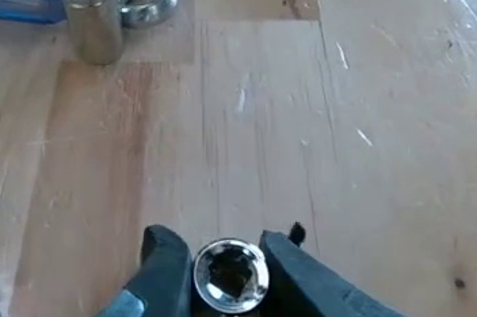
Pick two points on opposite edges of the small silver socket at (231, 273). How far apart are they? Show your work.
Physical size ≈ 1.6 cm
Edge pixels: (231, 239), (231, 316)
Size in the image = 316 - 239 = 77 px
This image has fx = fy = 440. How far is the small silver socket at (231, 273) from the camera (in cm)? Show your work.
Distance from the camera = focal length * physical size / size in the image = 440 * 1.6 / 77 = 9.1 cm
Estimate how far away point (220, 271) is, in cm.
9.3
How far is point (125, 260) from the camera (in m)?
0.11
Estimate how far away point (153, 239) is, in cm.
10.5
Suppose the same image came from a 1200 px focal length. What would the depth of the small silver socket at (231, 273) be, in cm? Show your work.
Distance from the camera = focal length * physical size / size in the image = 1200 * 1.6 / 77 = 24.9 cm
